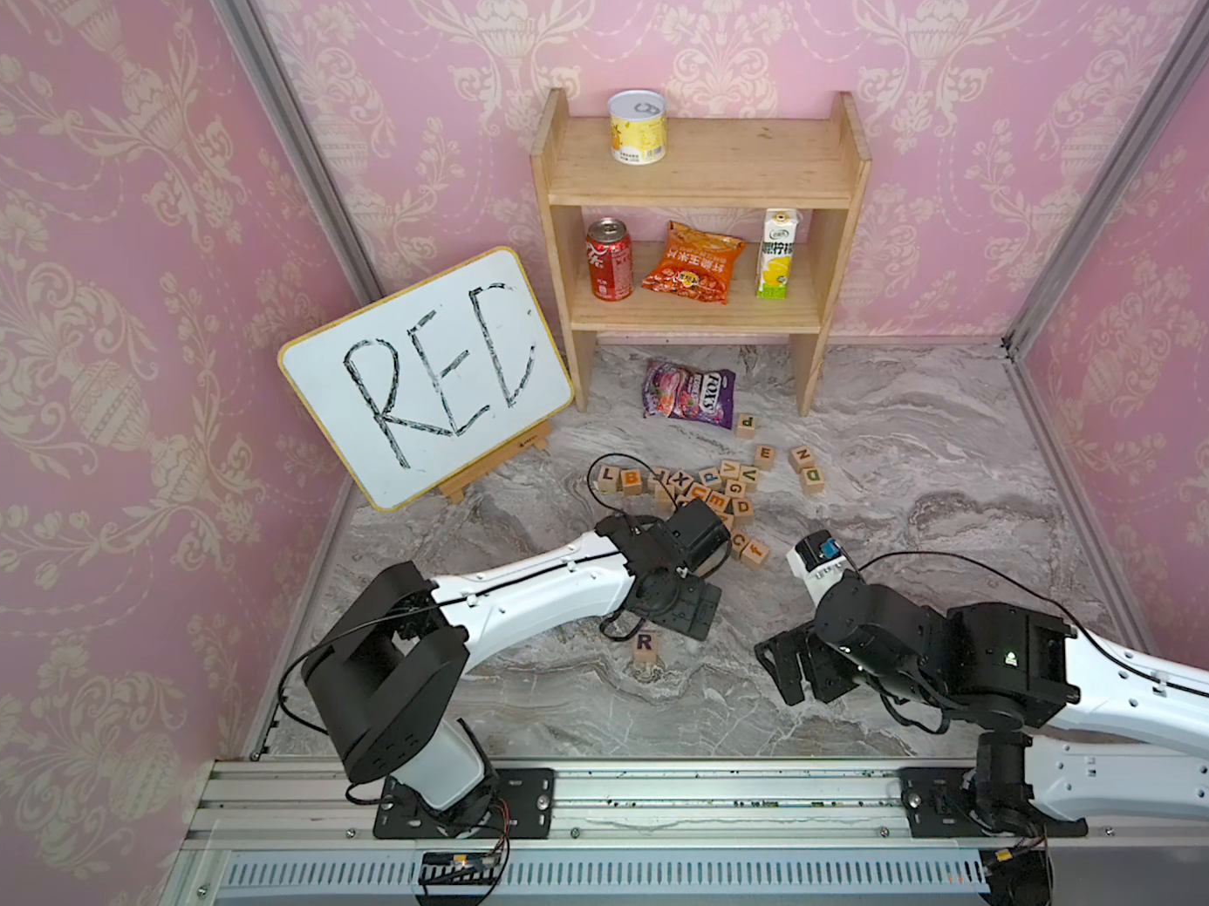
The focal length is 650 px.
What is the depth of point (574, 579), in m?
0.547
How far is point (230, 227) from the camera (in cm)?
81.5
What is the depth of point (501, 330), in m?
0.970
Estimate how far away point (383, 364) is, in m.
0.880
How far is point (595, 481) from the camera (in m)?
1.024
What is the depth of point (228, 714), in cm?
81.9
